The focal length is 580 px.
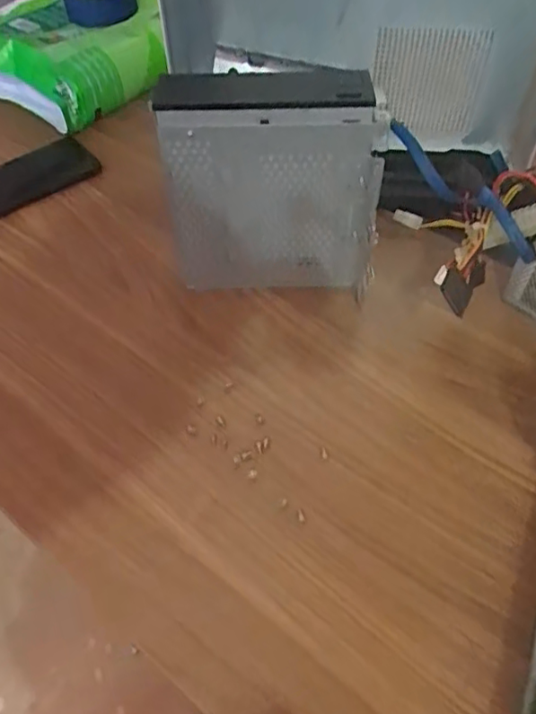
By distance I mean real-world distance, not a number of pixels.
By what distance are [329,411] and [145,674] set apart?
800 millimetres

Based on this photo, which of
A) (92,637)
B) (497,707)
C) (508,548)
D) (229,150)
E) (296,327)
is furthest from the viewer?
(92,637)

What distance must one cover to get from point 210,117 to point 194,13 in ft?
1.033

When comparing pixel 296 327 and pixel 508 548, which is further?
pixel 296 327

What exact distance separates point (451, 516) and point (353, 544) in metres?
0.068

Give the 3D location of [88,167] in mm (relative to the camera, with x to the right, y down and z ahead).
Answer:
(-190, -200, 617)

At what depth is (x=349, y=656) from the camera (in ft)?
1.073

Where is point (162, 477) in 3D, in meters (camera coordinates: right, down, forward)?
(-0.072, 0.082, 0.399)

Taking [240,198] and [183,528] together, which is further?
[240,198]

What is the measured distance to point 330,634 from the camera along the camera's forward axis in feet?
1.095

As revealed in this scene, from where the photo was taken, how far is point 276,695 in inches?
12.39

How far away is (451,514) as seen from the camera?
381 millimetres

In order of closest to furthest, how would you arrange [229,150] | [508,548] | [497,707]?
[497,707], [508,548], [229,150]

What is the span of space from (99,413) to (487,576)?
11.26 inches

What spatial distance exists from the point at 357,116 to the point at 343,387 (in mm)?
193

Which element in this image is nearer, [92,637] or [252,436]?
[252,436]

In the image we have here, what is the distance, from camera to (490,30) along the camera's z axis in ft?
1.775

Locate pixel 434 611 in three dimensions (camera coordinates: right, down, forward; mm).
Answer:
(98, 150, 344)

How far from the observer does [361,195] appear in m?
0.439

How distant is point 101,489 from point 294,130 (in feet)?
0.909

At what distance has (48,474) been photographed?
40.3cm

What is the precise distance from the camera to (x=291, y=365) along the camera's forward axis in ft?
1.488

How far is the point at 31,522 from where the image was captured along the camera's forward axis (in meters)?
0.381
